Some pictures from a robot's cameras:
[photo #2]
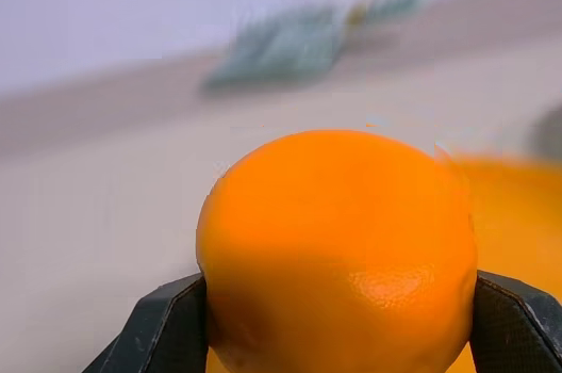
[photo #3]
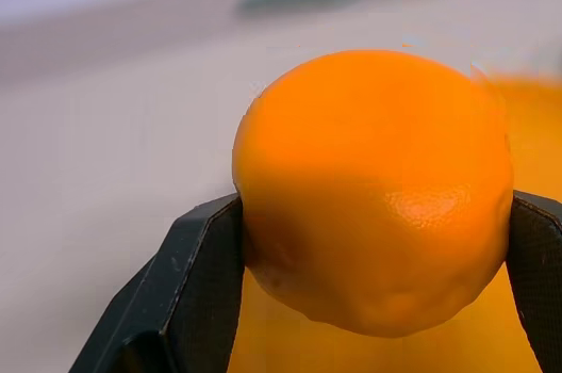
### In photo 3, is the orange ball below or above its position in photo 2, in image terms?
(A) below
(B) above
B

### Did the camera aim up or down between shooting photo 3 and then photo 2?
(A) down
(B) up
B

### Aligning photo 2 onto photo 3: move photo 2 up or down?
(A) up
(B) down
A

